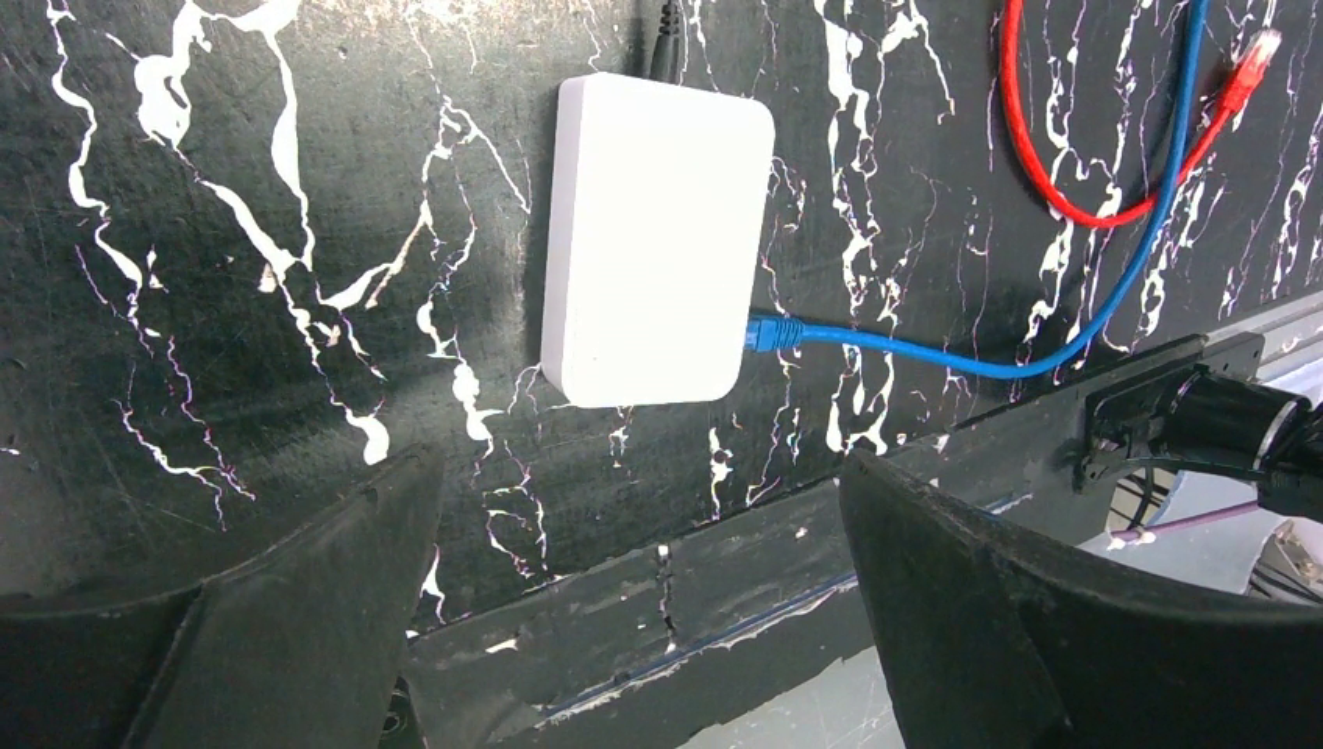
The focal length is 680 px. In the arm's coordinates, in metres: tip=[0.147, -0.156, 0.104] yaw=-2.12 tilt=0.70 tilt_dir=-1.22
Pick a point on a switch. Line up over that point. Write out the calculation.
Switch: at (654, 234)
Going straight down, the gripper lands at: (511, 347)
Error right in the picture ≈ 0.043 m
Error up in the picture ≈ 0.038 m
Picture right, in the arm's axes = (cos(yaw), sin(yaw)) = (cos(-2.12), sin(-2.12)) = (-0.522, -0.853)
Picture up, in the arm's axes = (-sin(yaw), cos(yaw)) = (0.853, -0.522)
Move = error right × picture right + error up × picture up = 0.043 × (-0.522, -0.853) + 0.038 × (0.853, -0.522) = (0.010, -0.057) m
New position = tip + move = (0.147, -0.156) + (0.010, -0.057) = (0.157, -0.213) m
Distance to move = √(0.010² + (-0.057)²) = 0.058 m
Lined up to begin with (within 0.02 m)? 0.058 ≥ 0.02, so no
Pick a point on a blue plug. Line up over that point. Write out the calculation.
Blue plug: at (768, 333)
Going straight down, the gripper lands at: (511, 347)
Error right in the picture ≈ 0.102 m
Error up in the picture ≈ -0.006 m (measured parallel to the ground, though from here the point appears above the landing spot)
Picture right, in the arm's axes = (cos(yaw), sin(yaw)) = (cos(-2.12), sin(-2.12)) = (-0.522, -0.853)
Picture up, in the arm's axes = (-sin(yaw), cos(yaw)) = (0.853, -0.522)
Move = error right × picture right + error up × picture up = 0.102 × (-0.522, -0.853) + (-0.006) × (0.853, -0.522) = (-0.058, -0.084) m
New position = tip + move = (0.147, -0.156) + (-0.058, -0.084) = (0.089, -0.240) m
Distance to move = √((-0.058)² + (-0.084)²) = 0.102 m
Lined up to begin with (within 0.02 m)? 0.102 ≥ 0.02, so no
